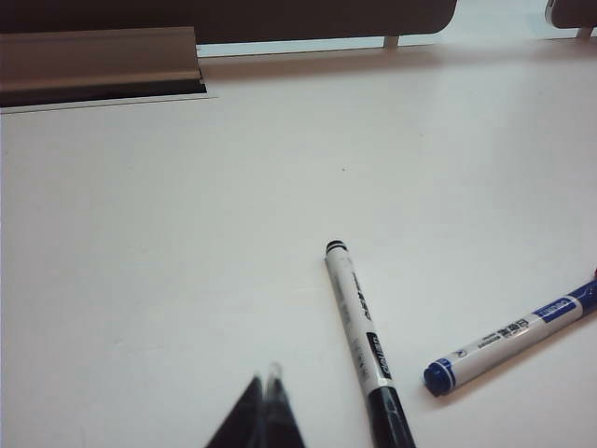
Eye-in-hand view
Prompt: Quick one: the surface at (334,26) nearer the lens than the surface at (121,372)?
Response: no

Prompt: What distance is the surface at (558,179) from the camera at? [centimeters]
Response: 39.5

Prompt: From the camera's point of view, is the surface at (177,86) or the surface at (60,387) farther away?
Response: surface at (177,86)

Prompt: Which is nearer to the camera, would you say: the surface at (483,220) or the surface at (314,93)?
Response: surface at (483,220)

Prompt: How far is the surface at (121,372) from the surface at (334,26)? [centimeters]
Response: 59.3

